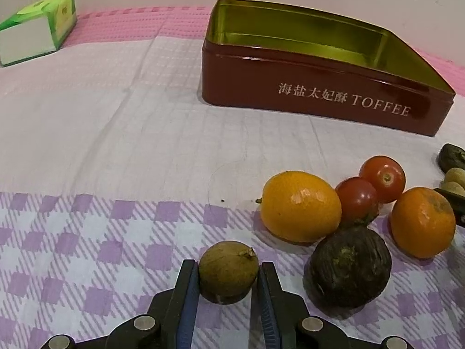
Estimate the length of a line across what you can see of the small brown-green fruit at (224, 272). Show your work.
Real size ≈ 2.3 cm
Edges: (198, 272), (257, 272)
Size in pixels = 257 − 198 = 59 px
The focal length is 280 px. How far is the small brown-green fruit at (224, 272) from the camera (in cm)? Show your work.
Distance = focal length × real size / size in pixels = 280 × 2.3 / 59 = 10.9 cm
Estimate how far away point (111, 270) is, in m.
0.124
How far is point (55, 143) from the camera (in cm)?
17.7
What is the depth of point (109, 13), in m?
0.386
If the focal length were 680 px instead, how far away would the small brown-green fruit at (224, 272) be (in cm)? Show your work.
Distance = focal length × real size / size in pixels = 680 × 2.3 / 59 = 26.5 cm
